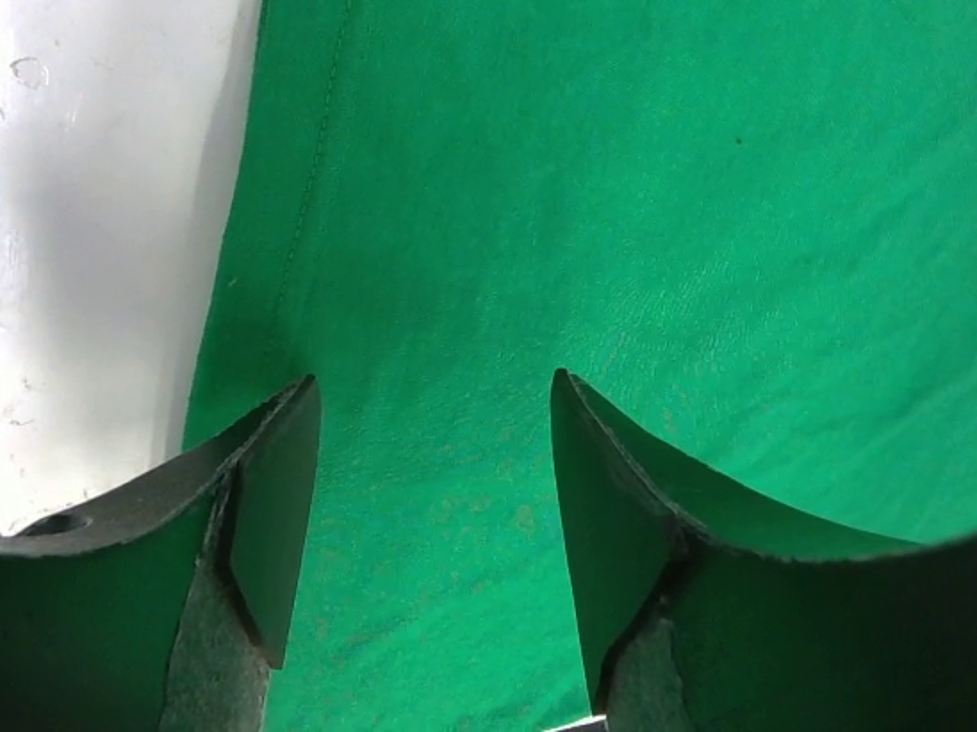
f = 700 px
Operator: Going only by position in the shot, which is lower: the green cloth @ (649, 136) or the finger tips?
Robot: the finger tips
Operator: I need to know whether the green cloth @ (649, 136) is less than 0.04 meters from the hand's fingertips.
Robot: no
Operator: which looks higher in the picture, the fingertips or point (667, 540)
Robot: the fingertips
